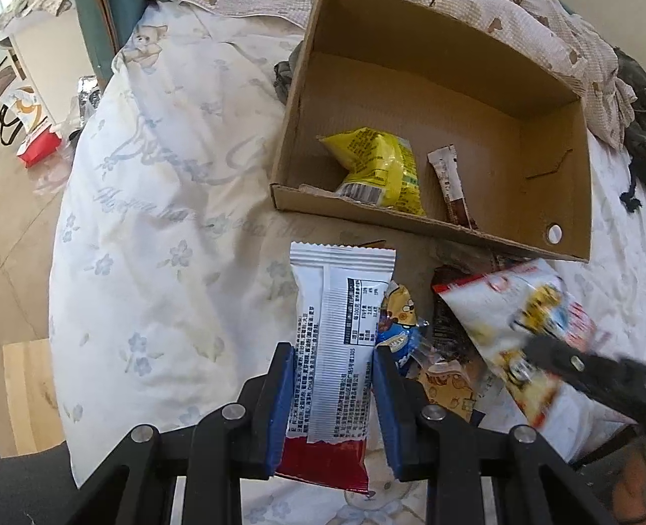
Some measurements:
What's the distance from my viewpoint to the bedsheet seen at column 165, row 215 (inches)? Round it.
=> 9 inches, roughly.
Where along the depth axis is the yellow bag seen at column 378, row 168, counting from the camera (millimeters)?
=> About 215 millimeters.
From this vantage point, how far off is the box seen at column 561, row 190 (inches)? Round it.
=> Maybe 10 inches.
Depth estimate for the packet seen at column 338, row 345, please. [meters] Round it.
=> I'd say 0.12 meters.
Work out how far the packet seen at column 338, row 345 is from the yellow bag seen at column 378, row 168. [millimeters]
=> About 145 millimeters.
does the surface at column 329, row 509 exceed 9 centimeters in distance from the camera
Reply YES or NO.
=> YES
